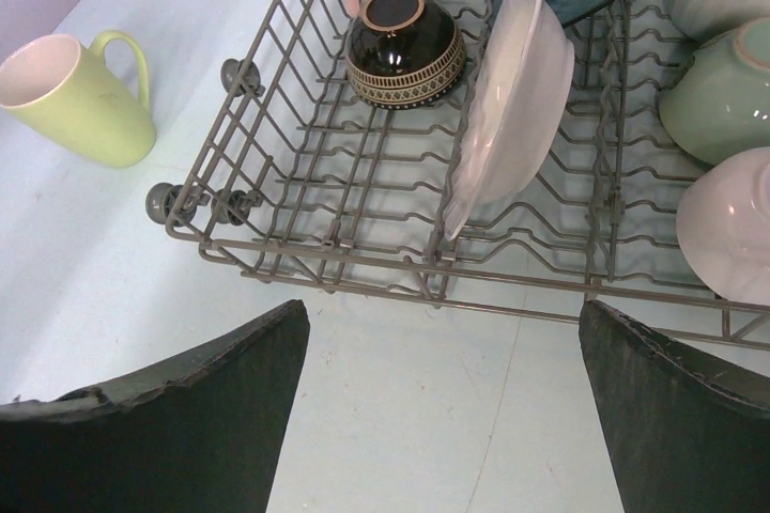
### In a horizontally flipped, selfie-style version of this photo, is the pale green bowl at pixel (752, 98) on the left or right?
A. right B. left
B

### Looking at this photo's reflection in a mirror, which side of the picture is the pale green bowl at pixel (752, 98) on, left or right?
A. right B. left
B

